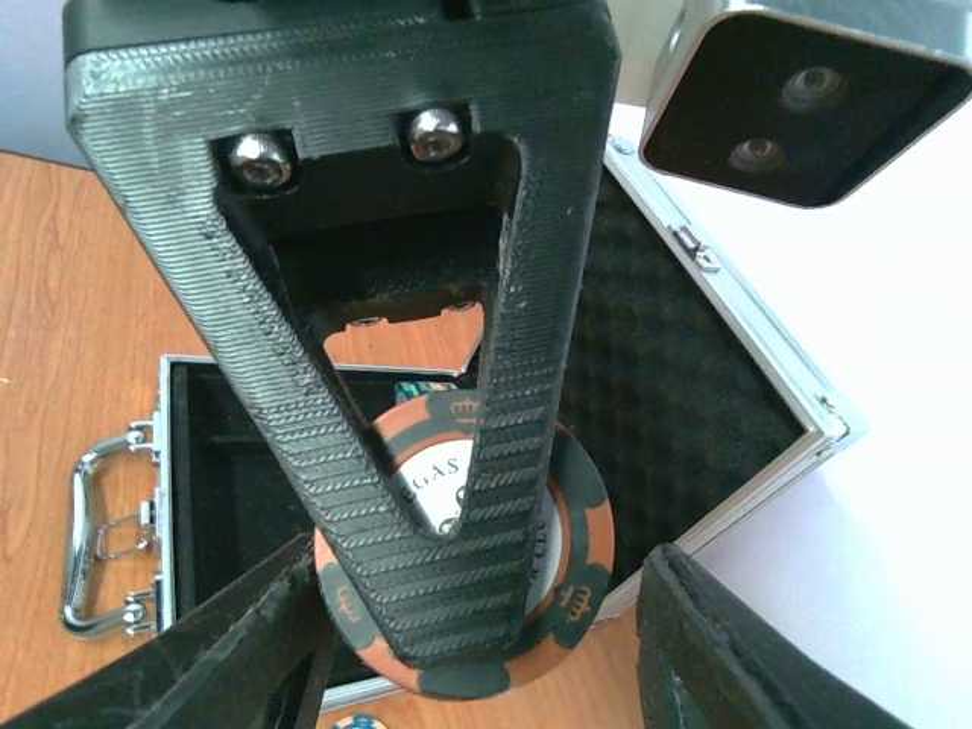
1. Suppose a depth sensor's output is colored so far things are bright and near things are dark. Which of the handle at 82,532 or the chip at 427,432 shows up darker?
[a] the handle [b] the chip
b
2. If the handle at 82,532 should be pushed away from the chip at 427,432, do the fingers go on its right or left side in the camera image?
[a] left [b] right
b
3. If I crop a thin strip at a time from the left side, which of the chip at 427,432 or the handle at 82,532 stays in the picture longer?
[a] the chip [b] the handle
a
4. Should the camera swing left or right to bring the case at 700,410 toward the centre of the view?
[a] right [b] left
a
